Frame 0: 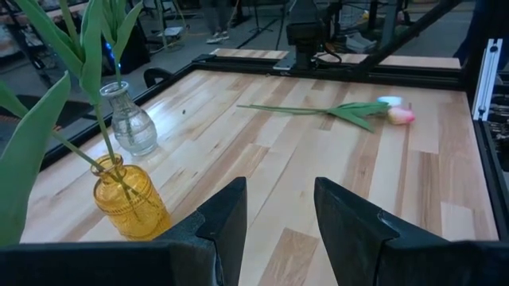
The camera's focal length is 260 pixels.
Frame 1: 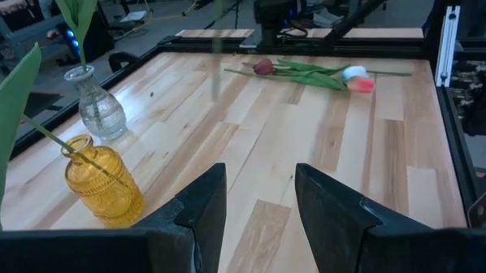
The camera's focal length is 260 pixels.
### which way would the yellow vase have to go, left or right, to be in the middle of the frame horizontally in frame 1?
Right

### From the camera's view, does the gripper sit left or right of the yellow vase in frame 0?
Right

